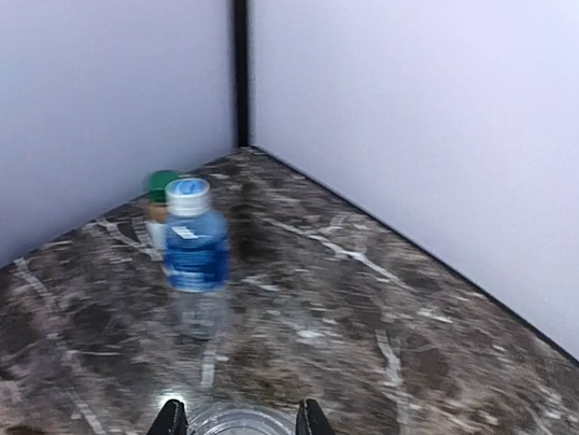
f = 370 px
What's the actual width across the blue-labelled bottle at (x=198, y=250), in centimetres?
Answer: 6.4 centimetres.
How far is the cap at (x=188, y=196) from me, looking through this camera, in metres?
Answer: 0.318 metres.
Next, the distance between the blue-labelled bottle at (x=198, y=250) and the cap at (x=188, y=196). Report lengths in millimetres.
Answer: 52 millimetres.
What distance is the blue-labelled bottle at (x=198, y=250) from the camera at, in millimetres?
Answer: 339 millimetres.
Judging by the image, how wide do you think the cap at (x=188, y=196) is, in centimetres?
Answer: 3.9 centimetres.
